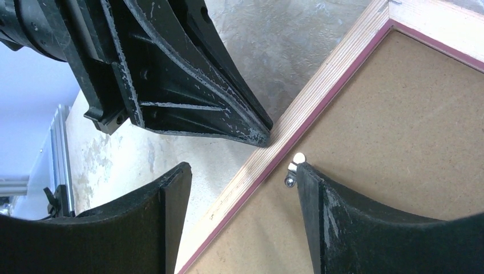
Say whether the arm needs to shift left or right to align with the small metal clip near x=294, y=169.
right
How far from the camera would you say the small metal clip near x=294, y=169 is in cm? Leave out the unit.
15.8
